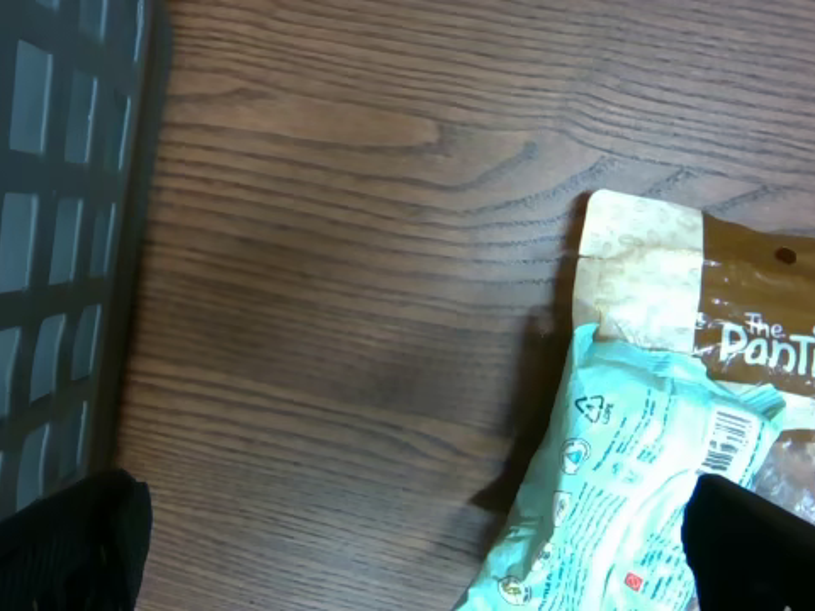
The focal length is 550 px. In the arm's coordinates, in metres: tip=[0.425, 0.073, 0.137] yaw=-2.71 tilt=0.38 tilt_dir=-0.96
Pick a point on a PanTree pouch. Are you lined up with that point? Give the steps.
PanTree pouch: pixel (803, 314)
Spot straight below the gripper: (424, 357)
Error right in the image ≈ 0.136 m
Error up in the image ≈ 0.023 m
Image right, in the arm's axes = (cos(yaw), sin(yaw)) = (cos(-2.71), sin(-2.71)) = (-0.908, -0.418)
Image up, in the arm's axes = (-sin(yaw), cos(yaw)) = (0.418, -0.908)
Move = error right × image right + error up × image up = 0.136 × (-0.908, -0.418) + 0.023 × (0.418, -0.908) = (-0.114, -0.078) m
Target = tip + move = (0.425, 0.073) + (-0.114, -0.078) = (0.311, -0.005) m
Distance to move = √((-0.114)² + (-0.078)²) = 0.138 m
Lined up (within 0.02 m)? 0.138 ≥ 0.02, so no
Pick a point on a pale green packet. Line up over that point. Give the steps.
Pale green packet: pixel (649, 426)
Spot straight below the gripper: (424, 357)
Error right in the image ≈ 0.076 m
Error up in the image ≈ -0.013 m
Image right, in the arm's axes = (cos(yaw), sin(yaw)) = (cos(-2.71), sin(-2.71)) = (-0.908, -0.418)
Image up, in the arm's axes = (-sin(yaw), cos(yaw)) = (0.418, -0.908)
Move = error right × image right + error up × image up = 0.076 × (-0.908, -0.418) + (-0.013) × (0.418, -0.908) = (-0.074, -0.020) m
Target = tip + move = (0.425, 0.073) + (-0.074, -0.020) = (0.351, 0.053) m
Distance to move = √((-0.074)² + (-0.020)²) = 0.077 m
Lined up already (within 0.02 m)? 0.077 ≥ 0.02, so no
